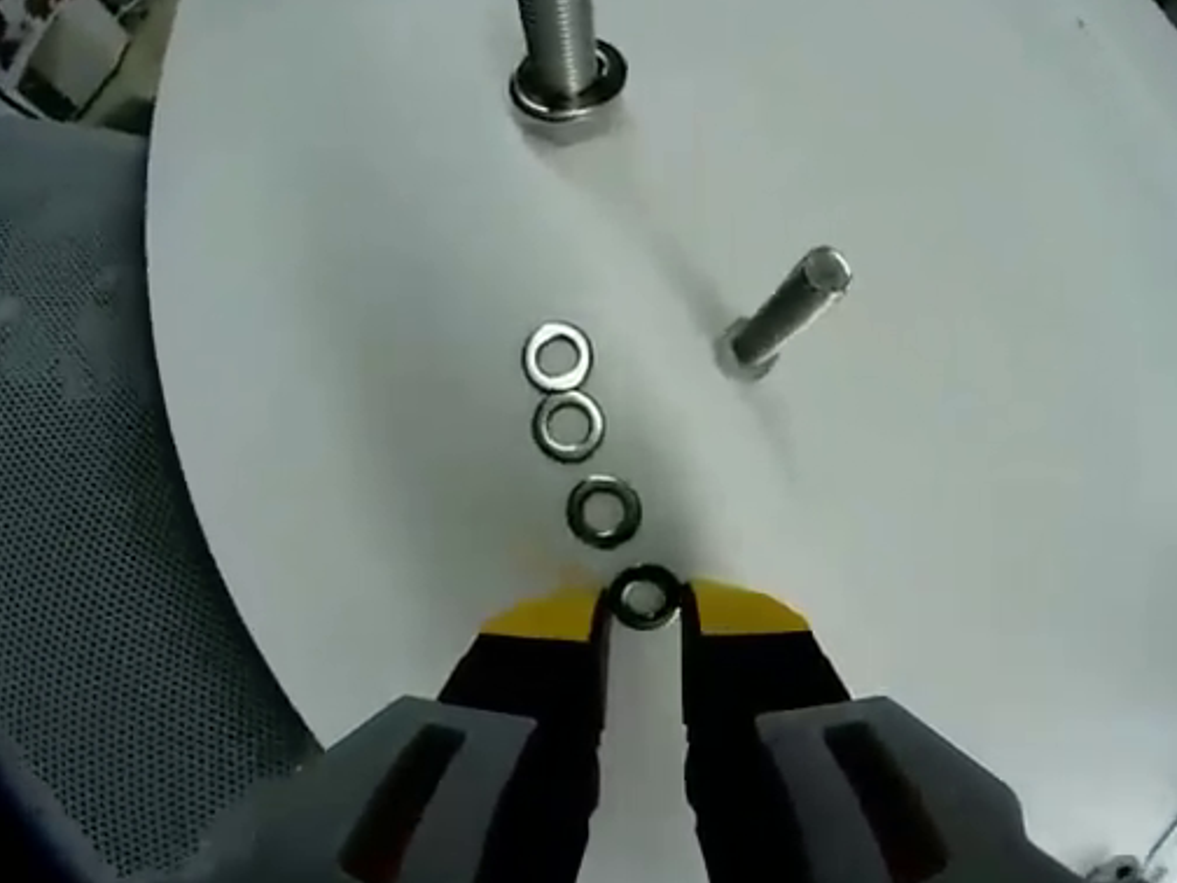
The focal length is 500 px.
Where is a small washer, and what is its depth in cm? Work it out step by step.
Location: (554, 381)
Edges: (524, 357), (592, 357)
Size in the image = 592 - 524 = 68 px
Actual size: about 1.9 cm
Distance from the camera = focal length * actual size / size in the image = 500 * 1.9 / 68 = 14.0 cm
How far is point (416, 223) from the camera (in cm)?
14.4
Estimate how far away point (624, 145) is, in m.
0.148
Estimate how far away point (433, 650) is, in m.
0.121
